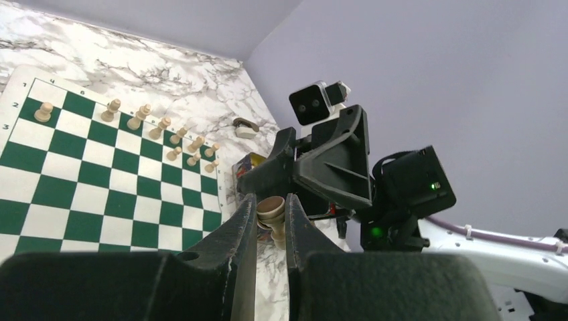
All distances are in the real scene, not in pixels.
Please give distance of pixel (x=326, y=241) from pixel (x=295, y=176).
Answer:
~11.0 centimetres
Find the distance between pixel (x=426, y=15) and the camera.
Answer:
~67.5 centimetres
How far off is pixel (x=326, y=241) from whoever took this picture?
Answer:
~8.5 centimetres
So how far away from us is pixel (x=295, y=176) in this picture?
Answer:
~19.4 centimetres
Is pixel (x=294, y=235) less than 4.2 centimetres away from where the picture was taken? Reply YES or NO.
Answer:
NO
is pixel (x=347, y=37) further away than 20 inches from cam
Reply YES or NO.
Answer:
YES
